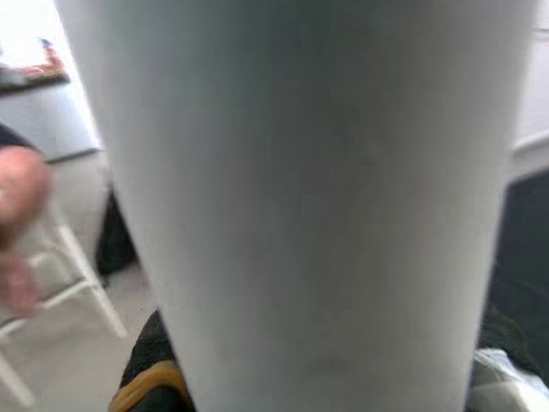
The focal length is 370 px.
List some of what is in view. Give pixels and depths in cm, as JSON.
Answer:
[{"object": "leg", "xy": [300, 200], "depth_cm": 4.7}]

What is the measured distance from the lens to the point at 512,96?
5.2cm

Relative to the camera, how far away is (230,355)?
0.198ft

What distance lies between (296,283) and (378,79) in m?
0.03

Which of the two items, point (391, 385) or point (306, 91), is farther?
point (391, 385)

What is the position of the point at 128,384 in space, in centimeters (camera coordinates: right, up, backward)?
(-2.6, -3.2, -6.5)

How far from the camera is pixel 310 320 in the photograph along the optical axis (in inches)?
2.18

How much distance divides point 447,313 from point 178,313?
0.147 ft

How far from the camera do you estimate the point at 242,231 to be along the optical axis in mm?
49

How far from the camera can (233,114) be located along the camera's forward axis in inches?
1.73

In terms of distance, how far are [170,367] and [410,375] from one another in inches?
1.69

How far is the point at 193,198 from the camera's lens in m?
0.05

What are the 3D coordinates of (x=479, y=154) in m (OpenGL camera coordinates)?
(0.029, 0.007, -0.051)

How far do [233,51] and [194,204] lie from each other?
2.0 centimetres

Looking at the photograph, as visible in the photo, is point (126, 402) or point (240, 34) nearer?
point (240, 34)

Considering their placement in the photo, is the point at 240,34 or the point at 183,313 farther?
the point at 183,313

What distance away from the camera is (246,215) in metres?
0.05

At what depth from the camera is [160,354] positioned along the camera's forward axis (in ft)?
0.23
